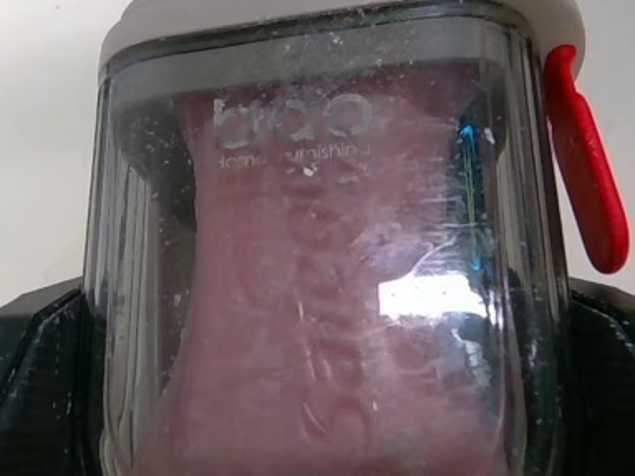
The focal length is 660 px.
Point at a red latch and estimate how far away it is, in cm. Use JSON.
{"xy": [586, 179], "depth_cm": 8.9}
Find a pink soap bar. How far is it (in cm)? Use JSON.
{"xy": [320, 362], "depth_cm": 7.3}
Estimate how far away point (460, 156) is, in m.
0.079
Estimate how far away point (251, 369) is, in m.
0.075
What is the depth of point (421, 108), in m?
0.081
